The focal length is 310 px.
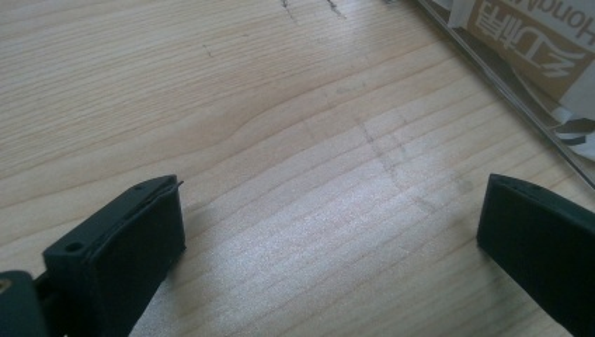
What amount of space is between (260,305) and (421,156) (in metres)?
0.080

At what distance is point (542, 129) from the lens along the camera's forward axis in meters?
0.120

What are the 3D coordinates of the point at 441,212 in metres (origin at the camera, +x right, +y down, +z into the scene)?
(0.051, 0.016, 0.109)

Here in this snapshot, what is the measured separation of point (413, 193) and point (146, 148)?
0.102 metres

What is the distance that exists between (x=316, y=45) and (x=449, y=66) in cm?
6.0

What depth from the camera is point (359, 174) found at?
114mm

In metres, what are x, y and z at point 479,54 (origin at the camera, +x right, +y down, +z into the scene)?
(0.079, -0.050, 0.132)

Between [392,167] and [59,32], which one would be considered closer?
[392,167]

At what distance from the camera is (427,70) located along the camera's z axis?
0.439ft

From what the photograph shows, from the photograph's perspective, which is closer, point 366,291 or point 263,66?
point 366,291

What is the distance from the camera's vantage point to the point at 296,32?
142 mm

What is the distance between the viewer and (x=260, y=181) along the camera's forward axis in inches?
4.45

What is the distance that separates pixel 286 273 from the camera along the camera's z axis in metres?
0.101

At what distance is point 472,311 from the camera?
9.6cm

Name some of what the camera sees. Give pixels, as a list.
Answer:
- clear box wall (533,106)

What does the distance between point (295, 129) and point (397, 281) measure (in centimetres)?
6.6

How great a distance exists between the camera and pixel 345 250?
0.340 feet

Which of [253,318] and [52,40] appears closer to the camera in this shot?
[253,318]
